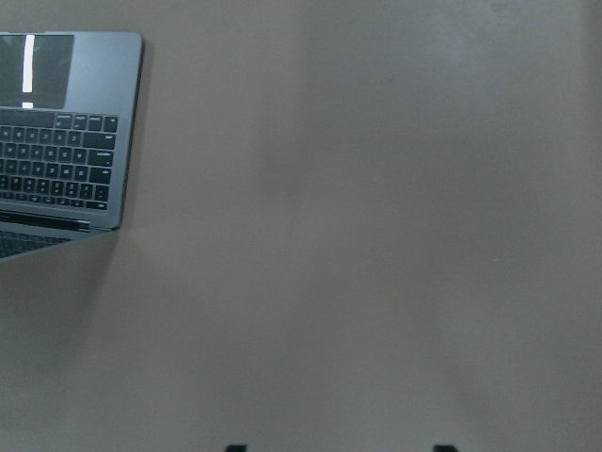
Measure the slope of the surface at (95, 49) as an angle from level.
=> around 8°
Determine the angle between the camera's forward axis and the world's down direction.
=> around 15°
